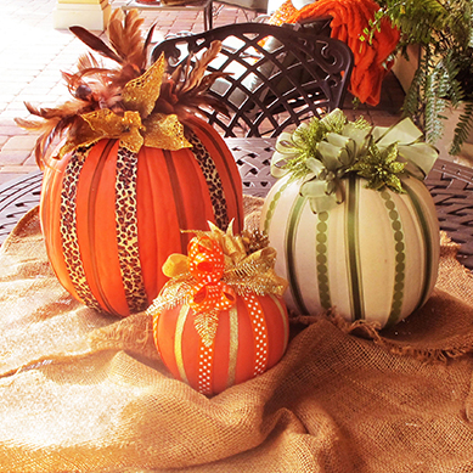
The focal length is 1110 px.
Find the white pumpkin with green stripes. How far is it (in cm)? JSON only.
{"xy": [355, 249], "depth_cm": 143.8}
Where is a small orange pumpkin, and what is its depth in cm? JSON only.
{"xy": [220, 319], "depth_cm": 134.7}
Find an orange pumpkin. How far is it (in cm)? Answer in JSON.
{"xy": [133, 214], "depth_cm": 145.0}
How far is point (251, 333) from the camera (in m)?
1.356
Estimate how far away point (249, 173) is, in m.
2.111
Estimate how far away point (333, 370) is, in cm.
144.0
